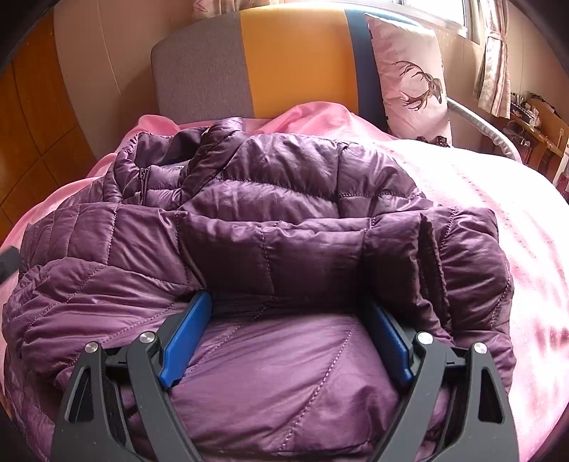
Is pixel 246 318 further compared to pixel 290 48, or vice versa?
pixel 290 48

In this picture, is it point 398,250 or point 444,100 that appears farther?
point 444,100

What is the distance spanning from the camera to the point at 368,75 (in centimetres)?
58.4

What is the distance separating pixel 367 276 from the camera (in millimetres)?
91

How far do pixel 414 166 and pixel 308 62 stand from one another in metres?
0.670

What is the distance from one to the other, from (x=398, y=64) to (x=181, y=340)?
0.852 m

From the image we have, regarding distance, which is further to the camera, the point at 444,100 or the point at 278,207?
the point at 444,100

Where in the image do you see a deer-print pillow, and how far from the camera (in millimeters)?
(413, 78), 491 millimeters

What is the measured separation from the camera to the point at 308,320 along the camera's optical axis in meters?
0.090

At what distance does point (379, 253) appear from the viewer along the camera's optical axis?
8.2 centimetres

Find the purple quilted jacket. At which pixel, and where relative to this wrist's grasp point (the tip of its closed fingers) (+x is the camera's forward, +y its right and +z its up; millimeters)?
(284, 199), offset (15, 0, 62)

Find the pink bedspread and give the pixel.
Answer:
(497, 220)

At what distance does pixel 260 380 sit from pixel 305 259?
0.051m

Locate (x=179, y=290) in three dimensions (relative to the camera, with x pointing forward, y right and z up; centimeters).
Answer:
(10.0, -5.1, -2.6)

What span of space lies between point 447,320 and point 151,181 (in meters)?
0.240

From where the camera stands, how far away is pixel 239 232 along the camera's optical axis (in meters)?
0.096

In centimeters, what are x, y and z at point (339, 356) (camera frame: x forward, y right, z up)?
(7.0, 2.1, -4.3)

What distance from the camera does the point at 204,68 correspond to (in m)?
0.592

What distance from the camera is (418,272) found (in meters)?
0.074

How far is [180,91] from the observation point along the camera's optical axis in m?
0.635
